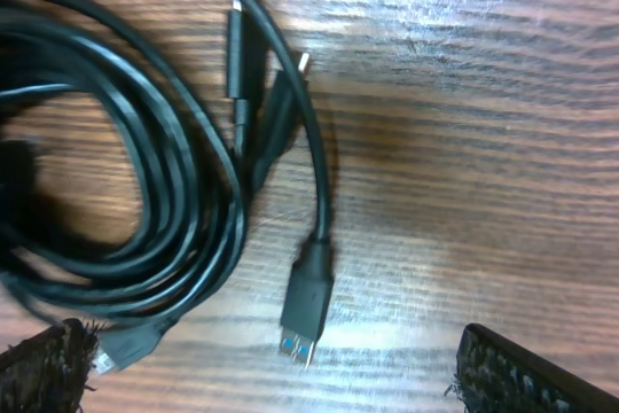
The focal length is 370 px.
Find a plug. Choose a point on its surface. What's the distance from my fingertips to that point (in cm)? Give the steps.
Where the fingertips would meet: pixel (279, 341), depth ≈ 9.5 cm
Plug: pixel (312, 274), depth ≈ 11.5 cm
Forward = object depth - fingertip depth = 11.5 - 9.5 = 2.0 cm
Right of the fingertips ≈ 1.0 cm
Down from the fingertips ≈ -1.3 cm
Total distance = √(forward² + right² + down²) = √(2.0² + 1.0² + (-1.3)²) = 2.6 cm
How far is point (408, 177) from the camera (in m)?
0.111
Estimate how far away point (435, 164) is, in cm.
10.9
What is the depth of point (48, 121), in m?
0.132
